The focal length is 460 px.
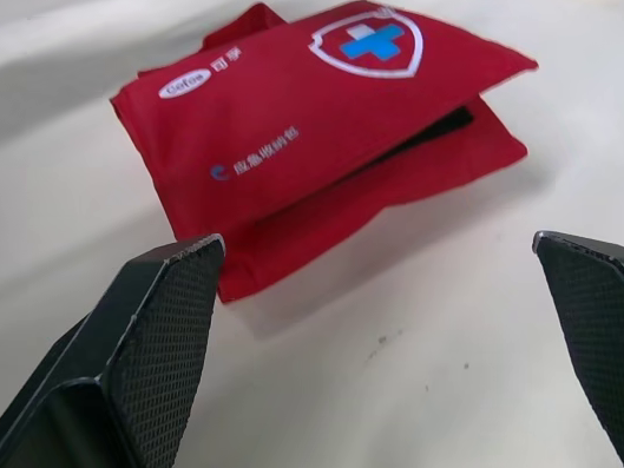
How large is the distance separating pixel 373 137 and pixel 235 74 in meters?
0.087

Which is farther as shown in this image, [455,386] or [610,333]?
[455,386]

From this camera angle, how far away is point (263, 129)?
0.210 metres

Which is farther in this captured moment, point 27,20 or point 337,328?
point 27,20

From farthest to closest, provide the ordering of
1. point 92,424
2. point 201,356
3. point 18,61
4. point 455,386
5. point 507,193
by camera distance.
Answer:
1. point 18,61
2. point 507,193
3. point 455,386
4. point 201,356
5. point 92,424

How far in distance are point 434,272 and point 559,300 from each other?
126 millimetres

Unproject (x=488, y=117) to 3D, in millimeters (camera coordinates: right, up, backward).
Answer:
(94, 62, -240)

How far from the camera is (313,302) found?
21.2 cm

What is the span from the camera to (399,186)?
21.7 centimetres

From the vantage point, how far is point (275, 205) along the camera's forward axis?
18.5 centimetres

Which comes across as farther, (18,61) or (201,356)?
(18,61)

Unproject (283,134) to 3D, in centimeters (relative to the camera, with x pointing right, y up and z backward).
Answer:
(-1.2, 4.4, -20.6)

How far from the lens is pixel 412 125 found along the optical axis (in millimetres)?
199

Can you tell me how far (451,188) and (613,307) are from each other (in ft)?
0.527

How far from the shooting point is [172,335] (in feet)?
0.242

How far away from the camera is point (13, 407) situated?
5.6 cm

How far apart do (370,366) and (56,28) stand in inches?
14.06

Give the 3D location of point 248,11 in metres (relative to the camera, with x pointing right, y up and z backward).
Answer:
(-0.040, 0.142, -0.291)

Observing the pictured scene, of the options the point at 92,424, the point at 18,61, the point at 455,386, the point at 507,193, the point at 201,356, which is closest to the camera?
the point at 92,424

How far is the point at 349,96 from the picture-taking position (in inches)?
8.42

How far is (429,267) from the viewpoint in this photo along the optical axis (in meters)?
0.221

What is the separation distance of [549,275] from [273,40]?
0.670ft

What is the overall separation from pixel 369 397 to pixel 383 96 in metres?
0.132
